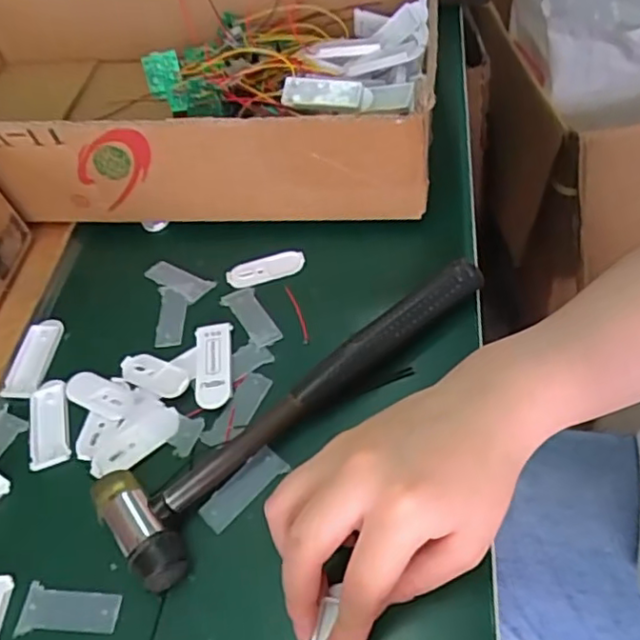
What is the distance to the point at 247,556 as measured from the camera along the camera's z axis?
0.945 feet

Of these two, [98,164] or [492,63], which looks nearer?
[98,164]

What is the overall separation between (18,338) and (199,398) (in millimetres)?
143

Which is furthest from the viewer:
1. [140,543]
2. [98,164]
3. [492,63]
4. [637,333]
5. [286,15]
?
[492,63]

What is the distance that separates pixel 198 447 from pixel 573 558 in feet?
0.87

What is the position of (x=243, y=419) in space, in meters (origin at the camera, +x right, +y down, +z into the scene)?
(-0.041, 0.054, 0.329)

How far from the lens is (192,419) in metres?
0.33

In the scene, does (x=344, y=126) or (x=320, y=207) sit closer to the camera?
(x=344, y=126)

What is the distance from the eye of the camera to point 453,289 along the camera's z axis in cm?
34.3

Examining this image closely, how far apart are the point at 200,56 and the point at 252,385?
0.30 meters

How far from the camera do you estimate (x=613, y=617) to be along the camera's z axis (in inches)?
15.99

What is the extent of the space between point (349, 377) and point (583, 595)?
0.790 ft

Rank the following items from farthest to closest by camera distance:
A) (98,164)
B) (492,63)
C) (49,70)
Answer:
(492,63)
(49,70)
(98,164)

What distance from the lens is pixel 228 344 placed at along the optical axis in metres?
0.36

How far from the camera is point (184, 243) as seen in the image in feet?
1.39

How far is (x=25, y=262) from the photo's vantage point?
16.83 inches

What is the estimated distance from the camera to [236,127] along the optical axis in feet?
1.12

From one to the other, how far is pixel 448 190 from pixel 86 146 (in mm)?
258

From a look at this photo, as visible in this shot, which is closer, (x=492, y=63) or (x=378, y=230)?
(x=378, y=230)

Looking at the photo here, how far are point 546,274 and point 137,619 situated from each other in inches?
33.14

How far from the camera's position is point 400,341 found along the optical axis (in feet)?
1.09

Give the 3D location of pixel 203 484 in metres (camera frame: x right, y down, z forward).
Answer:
(-0.057, 0.080, 0.296)

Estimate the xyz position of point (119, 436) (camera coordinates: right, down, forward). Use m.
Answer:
(-0.109, 0.064, 0.332)
